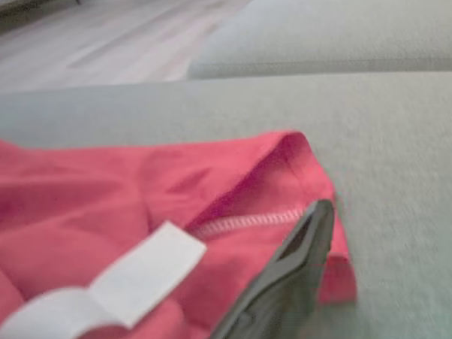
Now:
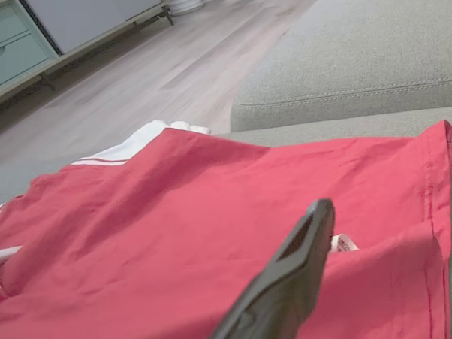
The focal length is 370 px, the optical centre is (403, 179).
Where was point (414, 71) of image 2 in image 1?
[380, 47]
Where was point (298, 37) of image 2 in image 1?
[260, 10]
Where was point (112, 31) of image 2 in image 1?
[6, 2]
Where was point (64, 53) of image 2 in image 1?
out of view
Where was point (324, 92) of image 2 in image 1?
[293, 58]
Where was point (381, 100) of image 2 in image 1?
[349, 70]
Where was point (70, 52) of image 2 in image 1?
out of view
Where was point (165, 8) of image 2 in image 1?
out of view
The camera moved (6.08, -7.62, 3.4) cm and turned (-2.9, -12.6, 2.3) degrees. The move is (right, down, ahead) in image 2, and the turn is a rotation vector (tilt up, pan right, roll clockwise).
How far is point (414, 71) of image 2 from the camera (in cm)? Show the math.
Match in image 1: (380, 47)
Lens distortion: small
Without the rotation = (380, 47) rotated by (2.9, 12.6, -2.3) degrees = (456, 24)
Disparity in y = 24 − 71 = -47 px
Pixels from centre = 24 − 179 = -155 px
Depth = (focal length × move down − pixels from centre × move ahead) ÷ disparity = (370 × (-7.62) − (-155) × 3.4) ÷ (-47) = (-2819.4 − (-527)) ÷ (-47) = -2292.4 ÷ (-47) = 48.8 cm
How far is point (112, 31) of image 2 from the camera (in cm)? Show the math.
Match in image 1: (6, 2)
Lens distortion: too large to triangulate
Depth by eye ≈ 219.1 cm
